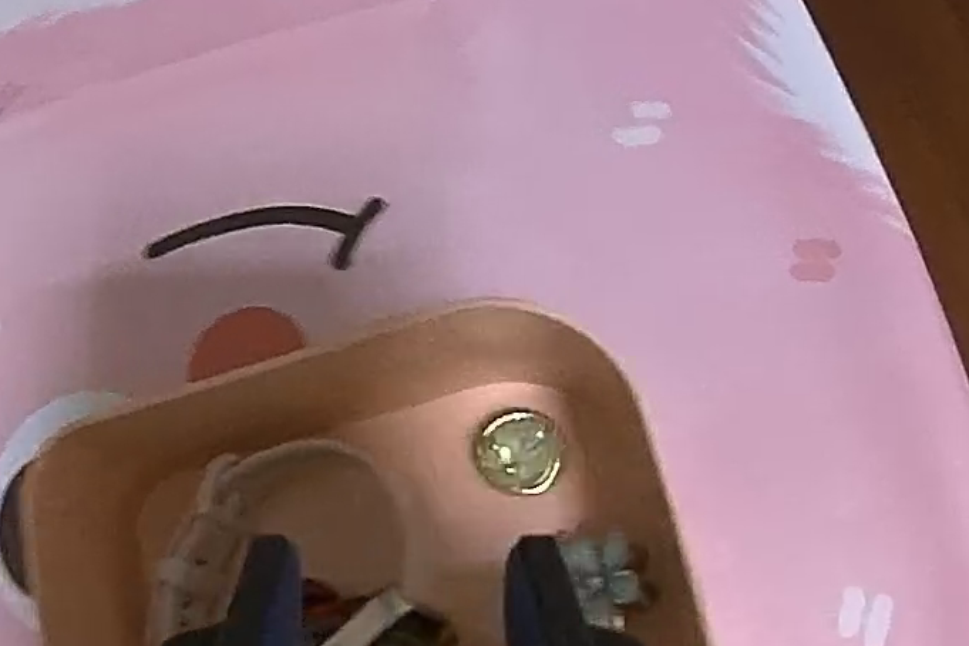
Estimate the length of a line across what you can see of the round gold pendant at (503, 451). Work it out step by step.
Real size ≈ 2.1 cm
Edges: (471, 451), (562, 451)
Size in the image = 562 - 471 = 91 px
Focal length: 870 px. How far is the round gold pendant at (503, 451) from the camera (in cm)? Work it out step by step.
Depth = focal length * real size / size in the image = 870 * 2.1 / 91 = 20.1 cm
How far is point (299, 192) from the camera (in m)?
0.236
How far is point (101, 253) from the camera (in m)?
0.247
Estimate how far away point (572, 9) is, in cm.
23.5
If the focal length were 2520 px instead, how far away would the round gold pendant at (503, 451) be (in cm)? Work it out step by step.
Depth = focal length * real size / size in the image = 2520 * 2.1 / 91 = 58.2 cm
